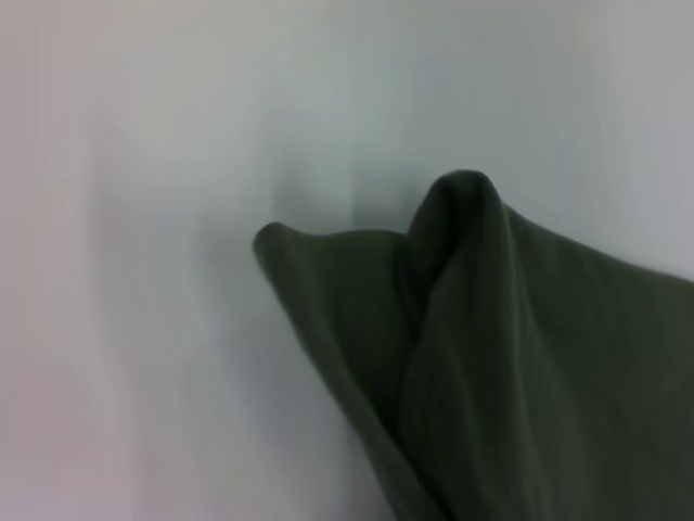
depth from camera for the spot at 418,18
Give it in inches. 12.2 inches
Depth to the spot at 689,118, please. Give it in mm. 376 millimetres
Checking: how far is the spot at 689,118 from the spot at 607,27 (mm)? 72 millimetres
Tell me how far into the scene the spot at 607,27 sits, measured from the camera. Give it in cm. 35.8 centimetres
